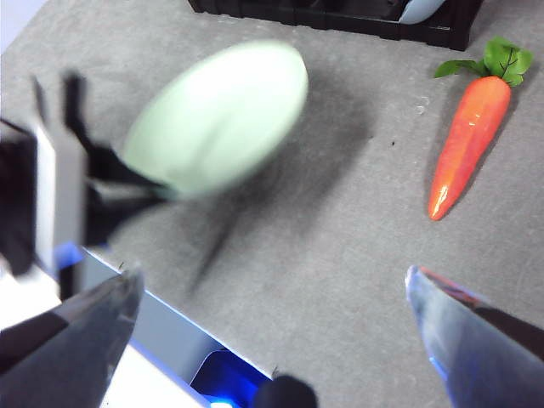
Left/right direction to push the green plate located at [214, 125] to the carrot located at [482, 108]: right.
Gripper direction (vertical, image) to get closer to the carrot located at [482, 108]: up.
